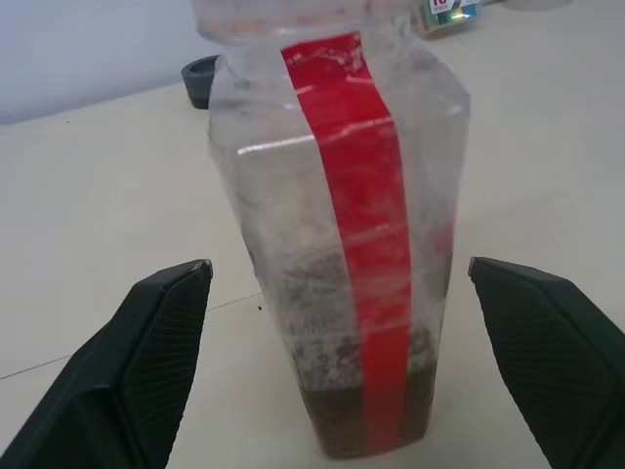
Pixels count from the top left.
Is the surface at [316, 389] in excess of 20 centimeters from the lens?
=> No
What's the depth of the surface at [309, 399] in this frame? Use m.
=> Somewhere near 0.115 meters.
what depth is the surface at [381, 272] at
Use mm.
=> Maybe 86 millimeters.
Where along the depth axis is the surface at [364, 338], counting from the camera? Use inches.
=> 3.8 inches, roughly.
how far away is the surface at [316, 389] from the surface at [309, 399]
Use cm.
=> I'd say 0.8 centimeters.
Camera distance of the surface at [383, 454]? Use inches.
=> The depth is 5.2 inches.
